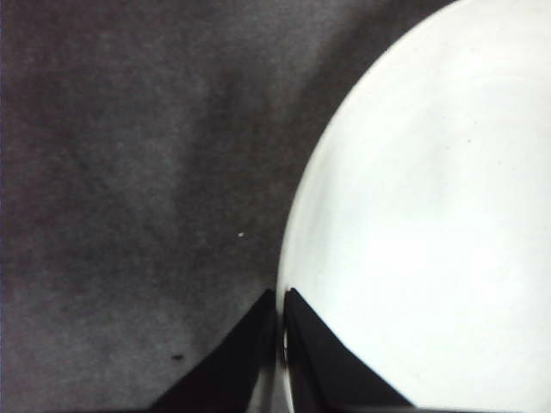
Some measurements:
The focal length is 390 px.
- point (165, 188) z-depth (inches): 5.0
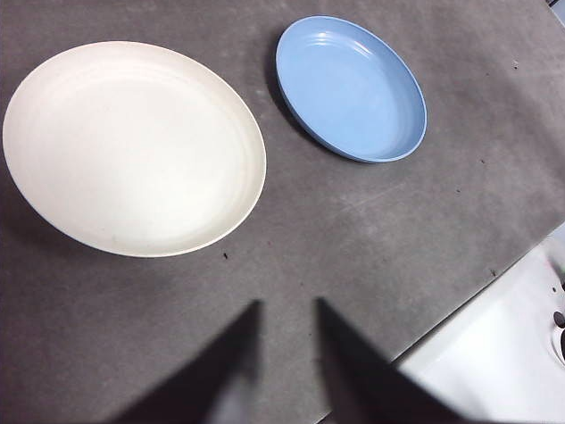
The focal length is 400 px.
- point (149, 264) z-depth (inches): 12.7
